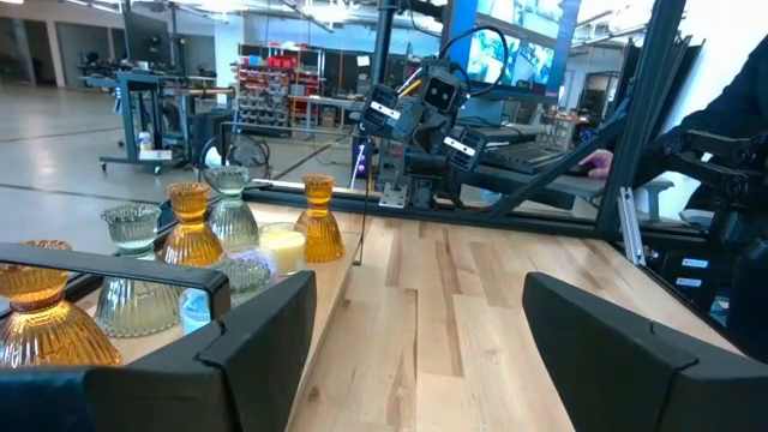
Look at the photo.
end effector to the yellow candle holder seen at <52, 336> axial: 88 mm
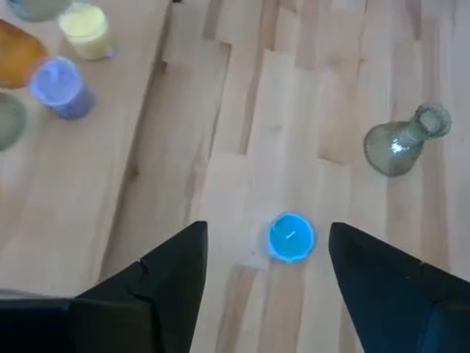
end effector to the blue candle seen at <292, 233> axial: 202 mm
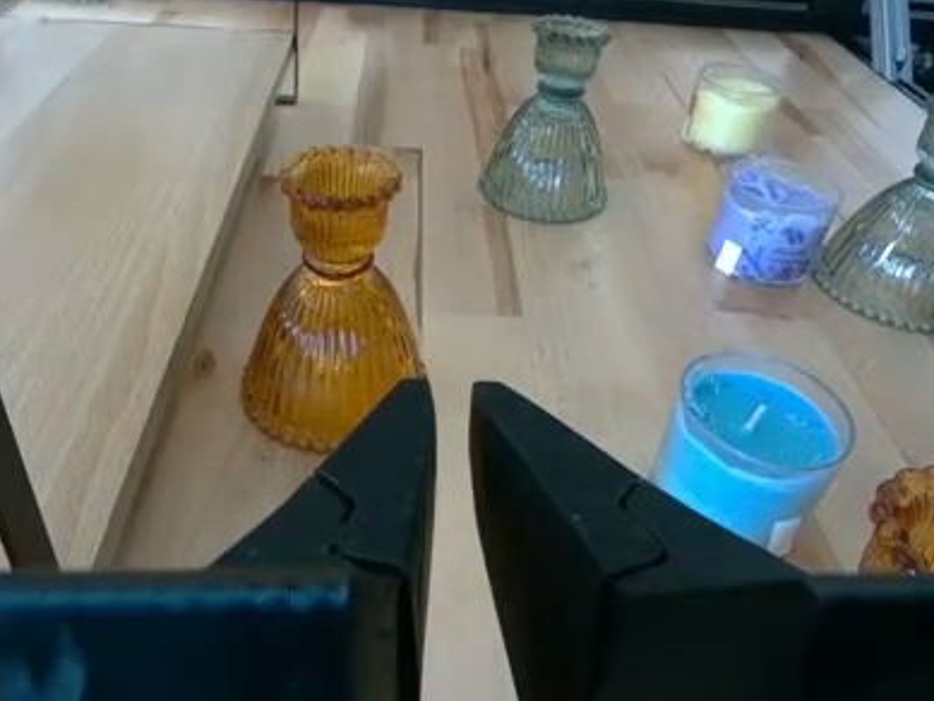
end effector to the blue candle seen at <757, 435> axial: 103 mm
